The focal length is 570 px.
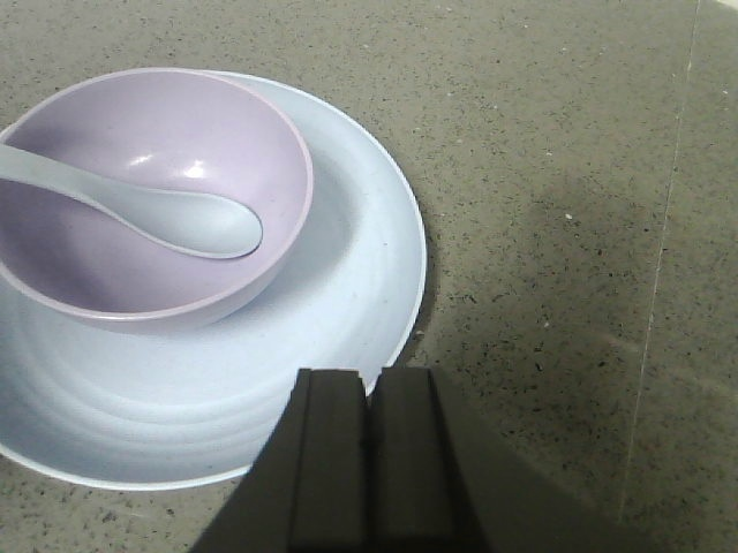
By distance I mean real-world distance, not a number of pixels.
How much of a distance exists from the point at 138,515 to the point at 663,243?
303mm

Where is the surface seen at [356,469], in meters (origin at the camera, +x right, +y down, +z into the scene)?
(-0.002, 0.029, 0.078)

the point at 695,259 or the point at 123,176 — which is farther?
the point at 695,259

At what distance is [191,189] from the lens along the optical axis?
295 millimetres

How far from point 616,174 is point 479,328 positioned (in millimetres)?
152

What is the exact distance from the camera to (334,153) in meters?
0.314

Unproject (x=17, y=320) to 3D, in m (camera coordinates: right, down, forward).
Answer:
(-0.153, 0.027, 0.252)

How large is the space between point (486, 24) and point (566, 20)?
69mm

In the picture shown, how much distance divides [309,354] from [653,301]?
18.9 centimetres

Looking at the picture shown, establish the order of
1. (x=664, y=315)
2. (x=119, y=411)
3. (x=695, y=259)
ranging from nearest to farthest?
(x=119, y=411), (x=664, y=315), (x=695, y=259)

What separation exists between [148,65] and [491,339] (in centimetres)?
26.8

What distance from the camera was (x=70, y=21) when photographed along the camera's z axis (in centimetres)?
37.5

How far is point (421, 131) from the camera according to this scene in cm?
35.9

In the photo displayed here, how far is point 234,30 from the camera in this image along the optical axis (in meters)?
0.390

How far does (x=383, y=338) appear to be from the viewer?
254 mm

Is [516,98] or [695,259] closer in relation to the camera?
[695,259]

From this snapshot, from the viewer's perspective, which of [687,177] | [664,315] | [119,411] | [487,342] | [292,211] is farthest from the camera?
[687,177]

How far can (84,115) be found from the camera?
0.872ft

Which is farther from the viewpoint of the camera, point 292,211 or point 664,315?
point 664,315

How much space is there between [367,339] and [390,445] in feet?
0.571

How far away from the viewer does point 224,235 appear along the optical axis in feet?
0.924

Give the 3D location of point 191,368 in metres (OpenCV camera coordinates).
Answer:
(-0.077, 0.048, 0.252)

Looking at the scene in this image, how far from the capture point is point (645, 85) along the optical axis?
41.4 cm
